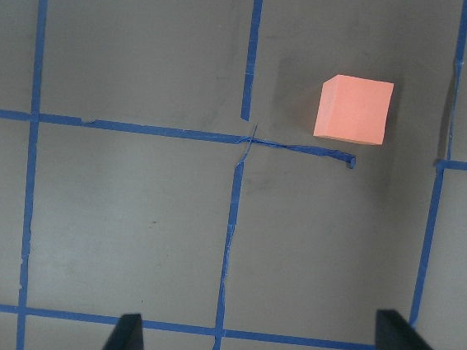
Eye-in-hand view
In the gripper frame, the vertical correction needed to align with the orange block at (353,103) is 115 millimetres up.
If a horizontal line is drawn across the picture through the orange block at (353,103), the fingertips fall below it.
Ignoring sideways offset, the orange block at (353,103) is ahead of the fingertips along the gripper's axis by 241 millimetres.
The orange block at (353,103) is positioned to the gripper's right.
